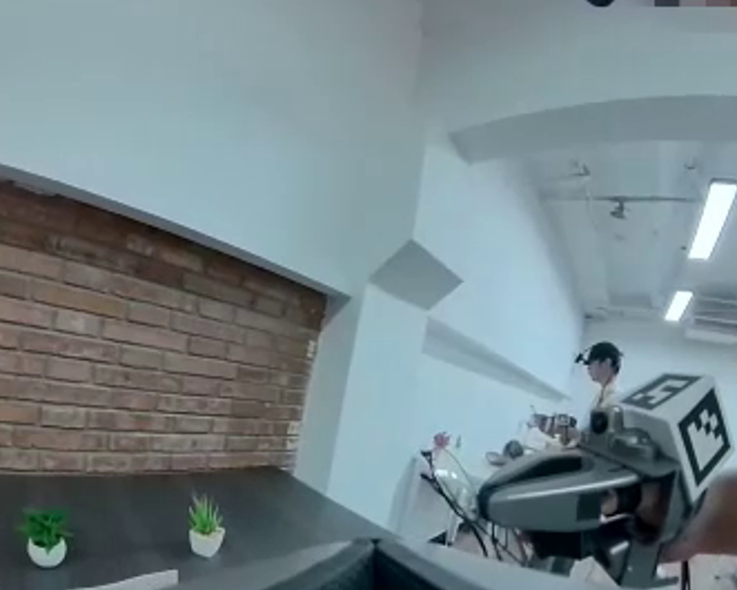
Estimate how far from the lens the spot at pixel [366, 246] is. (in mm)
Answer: 1220 millimetres
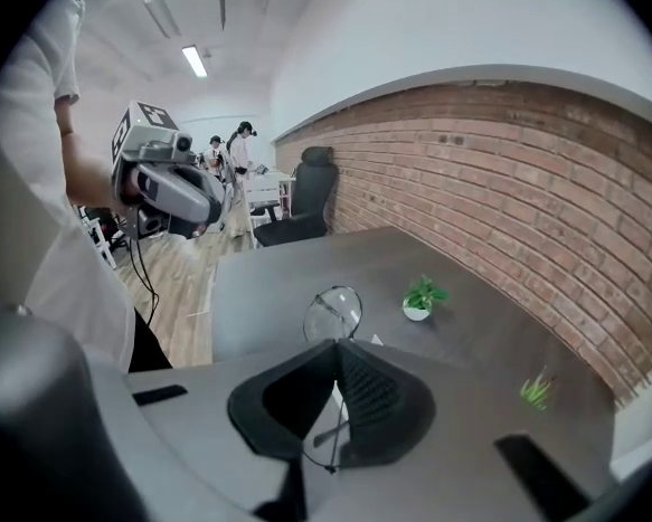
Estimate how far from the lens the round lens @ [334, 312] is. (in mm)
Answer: 142 millimetres
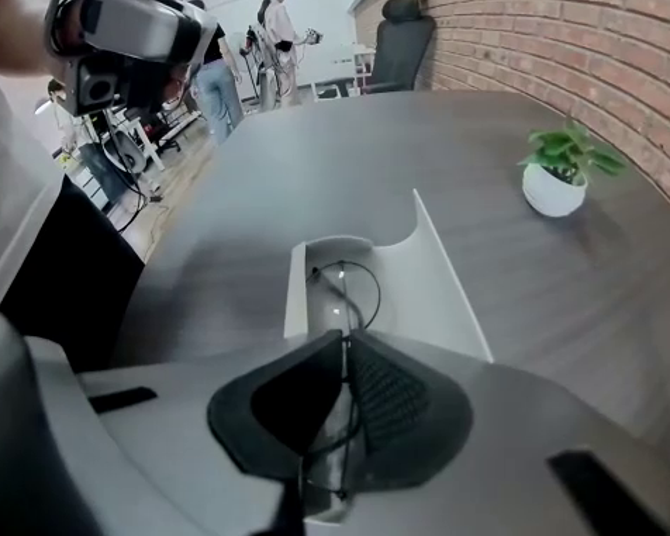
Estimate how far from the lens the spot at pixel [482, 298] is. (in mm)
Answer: 123 millimetres
